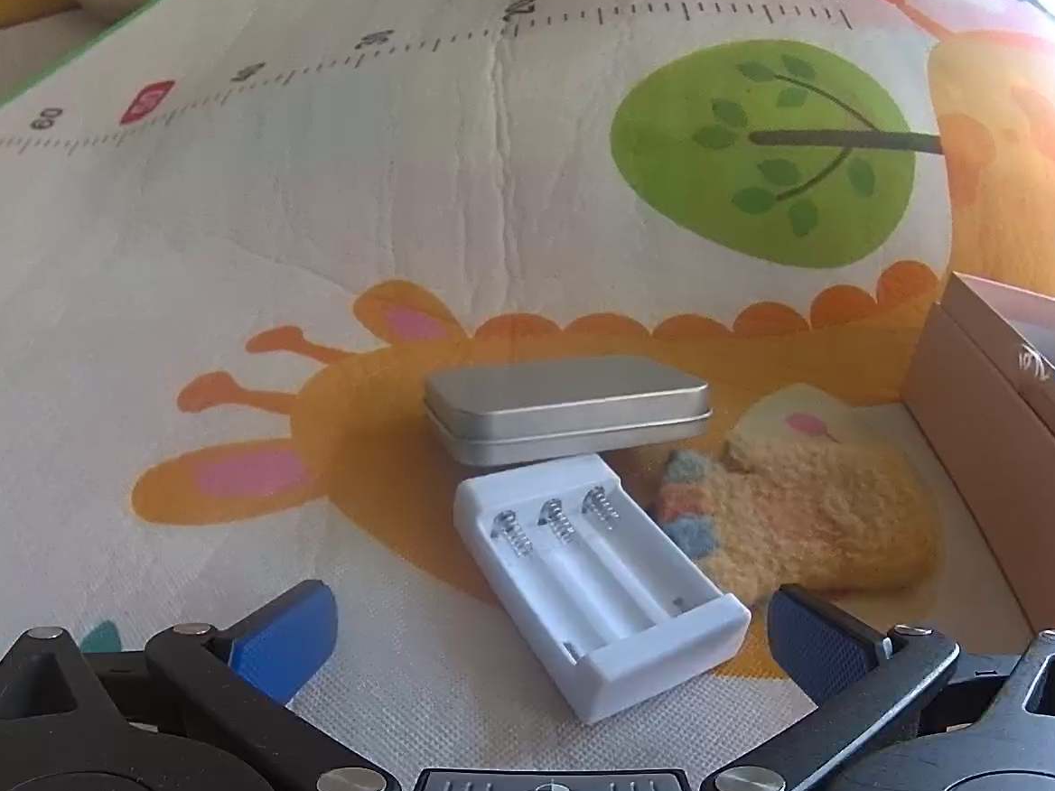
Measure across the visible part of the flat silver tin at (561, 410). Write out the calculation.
True size ≈ 9.2 cm
Edges: (432, 422), (711, 397)
Apparent size = √((711 - 432)² + (422 - 397)²) = 280 px
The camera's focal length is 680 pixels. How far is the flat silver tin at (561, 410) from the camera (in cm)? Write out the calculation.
Depth = focal length × true size / apparent size = 680 × 9.2 / 280 = 22.3 cm
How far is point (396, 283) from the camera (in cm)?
33.1
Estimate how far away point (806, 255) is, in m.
0.32
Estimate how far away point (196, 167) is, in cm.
35.9
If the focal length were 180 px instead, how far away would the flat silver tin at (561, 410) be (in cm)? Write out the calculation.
Depth = focal length × true size / apparent size = 180 × 9.2 / 280 = 5.9 cm
